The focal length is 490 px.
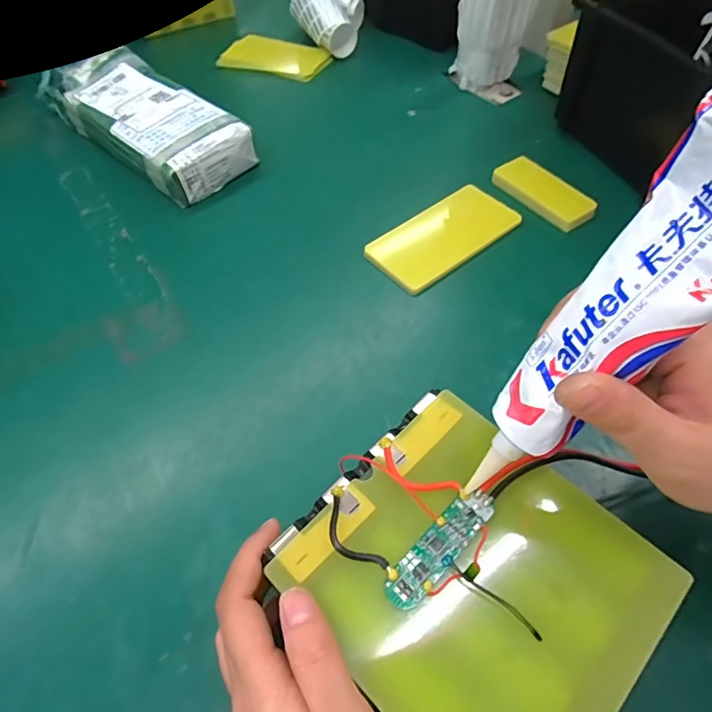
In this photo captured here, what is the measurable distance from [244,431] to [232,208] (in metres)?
0.24

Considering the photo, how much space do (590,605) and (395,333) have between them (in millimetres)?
234

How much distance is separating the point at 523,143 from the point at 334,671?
520 mm

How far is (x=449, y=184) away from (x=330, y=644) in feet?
1.42

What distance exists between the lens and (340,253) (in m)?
0.45

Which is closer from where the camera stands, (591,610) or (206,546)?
(591,610)

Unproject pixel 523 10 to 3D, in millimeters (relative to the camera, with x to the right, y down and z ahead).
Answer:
(180, -370, 530)

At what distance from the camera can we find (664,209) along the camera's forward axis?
0.532 ft

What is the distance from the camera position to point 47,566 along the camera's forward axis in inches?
12.14

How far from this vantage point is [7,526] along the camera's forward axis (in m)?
0.32

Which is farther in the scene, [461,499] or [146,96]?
[146,96]

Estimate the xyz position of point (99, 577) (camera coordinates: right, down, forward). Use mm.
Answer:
(-158, 137, 305)

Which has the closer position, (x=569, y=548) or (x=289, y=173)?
(x=569, y=548)

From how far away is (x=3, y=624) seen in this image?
11.42 inches

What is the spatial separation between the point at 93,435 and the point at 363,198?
0.32m

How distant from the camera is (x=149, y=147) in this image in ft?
1.59

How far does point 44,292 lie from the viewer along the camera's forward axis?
0.45 meters

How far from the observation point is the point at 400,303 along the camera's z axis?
41.6cm

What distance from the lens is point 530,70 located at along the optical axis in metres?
0.60

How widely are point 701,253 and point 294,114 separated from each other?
0.53 meters

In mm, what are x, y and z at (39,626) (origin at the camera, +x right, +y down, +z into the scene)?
(-184, 157, 288)

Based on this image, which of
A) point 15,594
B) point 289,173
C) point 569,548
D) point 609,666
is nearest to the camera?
point 609,666

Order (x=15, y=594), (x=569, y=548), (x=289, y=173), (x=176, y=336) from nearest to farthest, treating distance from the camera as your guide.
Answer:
(x=569, y=548) < (x=15, y=594) < (x=176, y=336) < (x=289, y=173)
